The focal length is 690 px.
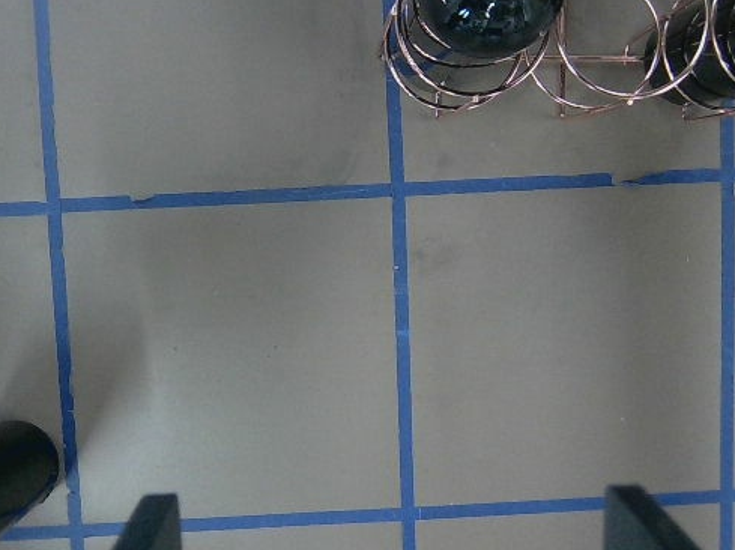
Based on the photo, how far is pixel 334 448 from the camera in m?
0.514

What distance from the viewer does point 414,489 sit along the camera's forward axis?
0.521 m

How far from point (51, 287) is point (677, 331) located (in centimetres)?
45.3

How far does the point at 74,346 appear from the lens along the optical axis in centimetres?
49.5

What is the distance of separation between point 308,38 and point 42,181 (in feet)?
0.697

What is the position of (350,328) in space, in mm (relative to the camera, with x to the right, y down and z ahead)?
(-12, 38, 504)

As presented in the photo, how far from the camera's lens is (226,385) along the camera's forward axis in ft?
1.653

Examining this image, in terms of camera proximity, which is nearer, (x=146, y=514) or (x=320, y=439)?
(x=146, y=514)

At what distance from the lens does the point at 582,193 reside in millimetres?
501

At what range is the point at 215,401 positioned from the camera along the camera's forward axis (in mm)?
505

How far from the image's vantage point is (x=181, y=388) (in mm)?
502

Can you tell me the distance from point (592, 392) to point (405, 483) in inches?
6.01

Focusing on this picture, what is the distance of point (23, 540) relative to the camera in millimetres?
510

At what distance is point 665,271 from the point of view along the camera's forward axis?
1.677ft

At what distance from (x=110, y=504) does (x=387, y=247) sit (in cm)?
27.7

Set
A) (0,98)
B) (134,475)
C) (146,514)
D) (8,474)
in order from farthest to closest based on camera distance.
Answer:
(134,475)
(0,98)
(8,474)
(146,514)

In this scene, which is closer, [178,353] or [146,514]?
[146,514]

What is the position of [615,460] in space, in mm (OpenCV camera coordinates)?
(183, 137, 526)

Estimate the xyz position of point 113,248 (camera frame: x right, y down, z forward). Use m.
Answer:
(-0.181, -0.019, 0.487)

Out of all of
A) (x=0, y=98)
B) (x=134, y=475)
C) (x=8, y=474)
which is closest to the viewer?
(x=8, y=474)

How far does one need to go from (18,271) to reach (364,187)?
0.253 meters

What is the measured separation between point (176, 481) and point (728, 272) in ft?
1.410

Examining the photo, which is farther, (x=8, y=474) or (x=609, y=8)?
(x=609, y=8)
